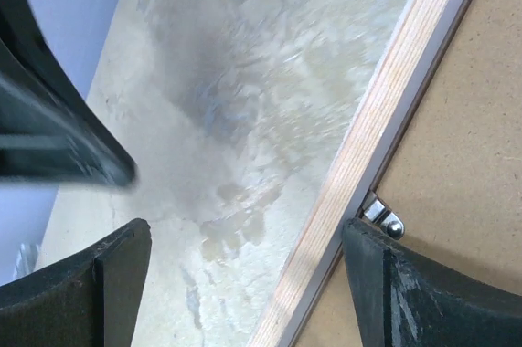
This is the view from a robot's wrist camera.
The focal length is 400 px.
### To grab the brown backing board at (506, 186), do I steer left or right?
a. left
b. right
b. right

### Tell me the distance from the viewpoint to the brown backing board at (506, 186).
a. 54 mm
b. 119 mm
b. 119 mm

